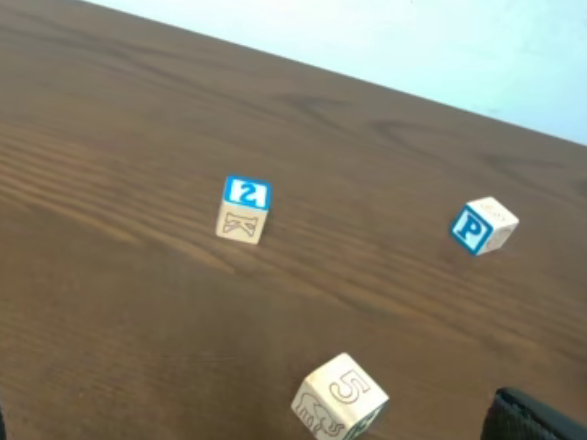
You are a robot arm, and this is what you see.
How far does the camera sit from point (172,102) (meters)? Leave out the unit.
0.459
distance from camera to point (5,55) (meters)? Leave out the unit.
0.448
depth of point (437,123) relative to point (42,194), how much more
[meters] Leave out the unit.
0.233
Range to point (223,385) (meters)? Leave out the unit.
0.262
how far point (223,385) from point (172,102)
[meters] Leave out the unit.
0.282
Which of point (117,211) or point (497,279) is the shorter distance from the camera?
point (117,211)
